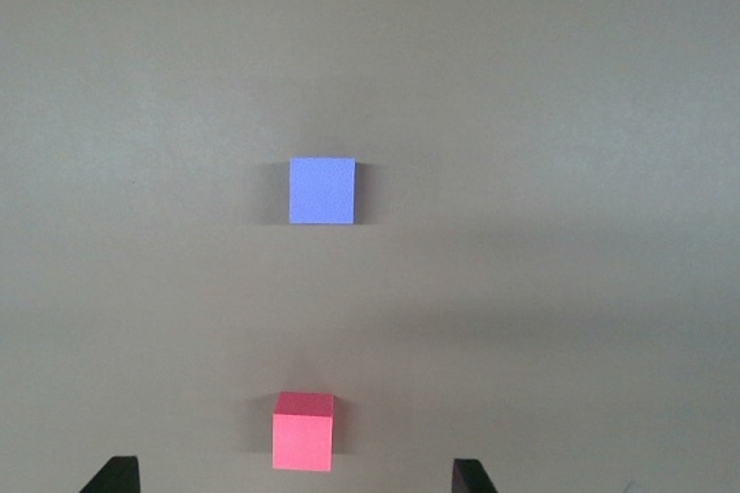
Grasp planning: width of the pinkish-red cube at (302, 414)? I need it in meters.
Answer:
0.059 m
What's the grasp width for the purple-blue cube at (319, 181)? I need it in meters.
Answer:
0.059 m
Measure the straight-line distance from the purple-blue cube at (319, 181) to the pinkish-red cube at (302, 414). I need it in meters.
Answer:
0.237 m
